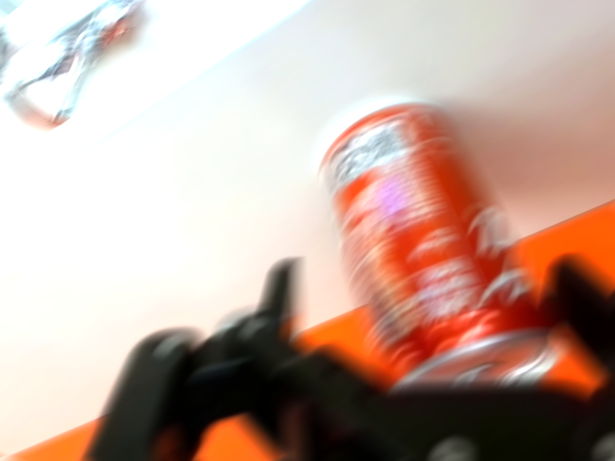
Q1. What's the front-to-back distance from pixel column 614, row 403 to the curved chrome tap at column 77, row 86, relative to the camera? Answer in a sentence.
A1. The curved chrome tap at column 77, row 86 is farther from the camera than pixel column 614, row 403 by 47.3 cm.

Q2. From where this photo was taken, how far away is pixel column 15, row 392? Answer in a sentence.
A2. Pixel column 15, row 392 lies at roughly 32.9 cm from the camera.

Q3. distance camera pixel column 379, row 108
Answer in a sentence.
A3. The distance from the camera to pixel column 379, row 108 is 18.6 cm.

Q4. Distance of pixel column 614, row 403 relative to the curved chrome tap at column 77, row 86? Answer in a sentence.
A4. The straight-line distance between the curved chrome tap at column 77, row 86 and pixel column 614, row 403 is 60.0 cm.

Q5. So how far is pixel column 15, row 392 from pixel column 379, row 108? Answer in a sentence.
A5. The distance separating pixel column 15, row 392 and pixel column 379, row 108 is roughly 31.0 cm.

